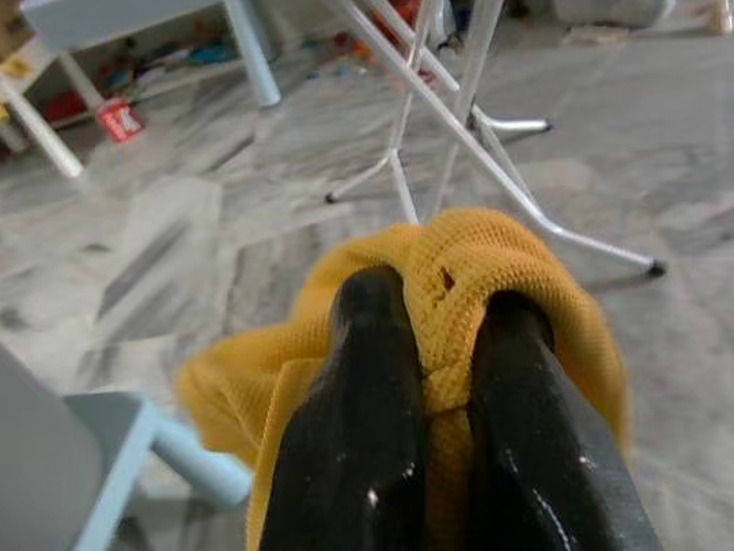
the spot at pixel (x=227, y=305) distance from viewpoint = 1263 mm.
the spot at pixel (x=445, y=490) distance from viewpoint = 64 mm.
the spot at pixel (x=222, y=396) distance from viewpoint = 119 mm.
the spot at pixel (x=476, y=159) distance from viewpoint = 870 mm.
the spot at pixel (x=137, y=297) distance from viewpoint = 1388 mm.
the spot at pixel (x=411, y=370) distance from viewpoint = 65 mm.
